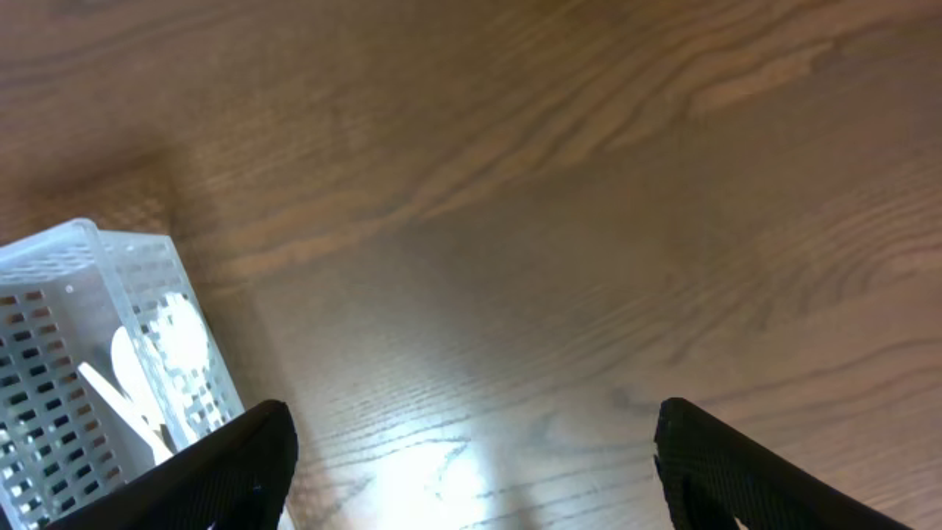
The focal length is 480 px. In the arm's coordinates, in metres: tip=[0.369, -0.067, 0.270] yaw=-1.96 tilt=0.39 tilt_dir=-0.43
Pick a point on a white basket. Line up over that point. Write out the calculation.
White basket: at (53, 432)
Going straight down, the gripper lands at: (462, 292)
Gap right in the picture: about -0.289 m
Gap up in the picture: about -0.096 m
Picture right, in the arm's axes = (cos(yaw), sin(yaw)) = (cos(-1.96), sin(-1.96)) = (-0.379, -0.925)
Picture up, in the arm's axes = (-sin(yaw), cos(yaw)) = (0.925, -0.379)
Move = gap right * picture right + gap up * picture up = -0.289 * (-0.379, -0.925) + (-0.096) * (0.925, -0.379) = (0.021, 0.304) m
Goal = tip + move = (0.369, -0.067) + (0.021, 0.304) = (0.390, 0.237) m
Distance to move = sqrt(0.021^2 + 0.304^2) = 0.305 m
Already lined up (within 0.02 m)? 0.305 >= 0.02, so no
